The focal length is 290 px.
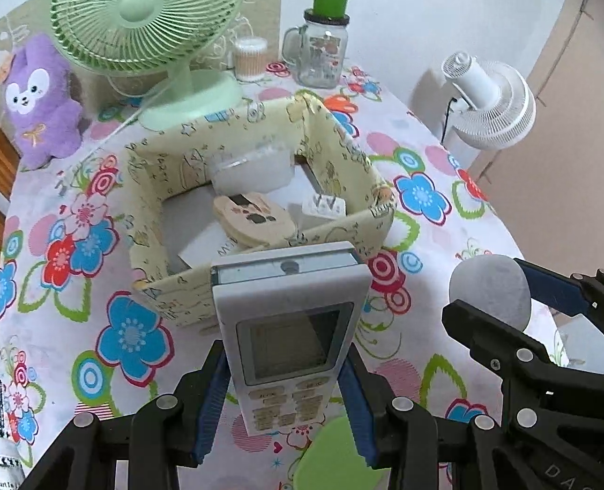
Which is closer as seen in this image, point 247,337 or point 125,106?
point 247,337

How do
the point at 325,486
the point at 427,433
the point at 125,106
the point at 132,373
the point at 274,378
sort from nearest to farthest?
the point at 427,433
the point at 274,378
the point at 325,486
the point at 132,373
the point at 125,106

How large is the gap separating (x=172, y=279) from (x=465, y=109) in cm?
79.6

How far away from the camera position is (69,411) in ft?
0.581

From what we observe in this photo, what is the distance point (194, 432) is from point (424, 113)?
1.038m

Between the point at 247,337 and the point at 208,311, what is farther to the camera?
the point at 208,311

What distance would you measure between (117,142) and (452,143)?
3.945ft

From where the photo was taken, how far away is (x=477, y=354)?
0.092m

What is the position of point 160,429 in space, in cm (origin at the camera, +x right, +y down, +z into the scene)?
(-3.7, 4.8, 5.7)

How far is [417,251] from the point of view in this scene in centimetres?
30.7

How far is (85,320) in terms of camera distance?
0.227 metres

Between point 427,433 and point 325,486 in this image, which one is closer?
point 427,433

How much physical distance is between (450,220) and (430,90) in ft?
2.171

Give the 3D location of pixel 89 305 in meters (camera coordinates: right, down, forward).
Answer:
(-0.220, 0.058, 0.234)

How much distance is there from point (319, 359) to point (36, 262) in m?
0.372

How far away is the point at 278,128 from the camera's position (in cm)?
28.0

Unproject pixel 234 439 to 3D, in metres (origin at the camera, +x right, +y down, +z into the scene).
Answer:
(-0.054, 0.162, 0.197)

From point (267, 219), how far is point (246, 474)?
0.231m

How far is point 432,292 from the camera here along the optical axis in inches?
11.22

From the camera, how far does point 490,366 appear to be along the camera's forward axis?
0.280 ft

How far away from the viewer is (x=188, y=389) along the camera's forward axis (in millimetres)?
79

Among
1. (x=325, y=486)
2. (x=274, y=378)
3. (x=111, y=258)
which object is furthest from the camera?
(x=111, y=258)

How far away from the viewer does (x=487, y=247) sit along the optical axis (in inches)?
12.83
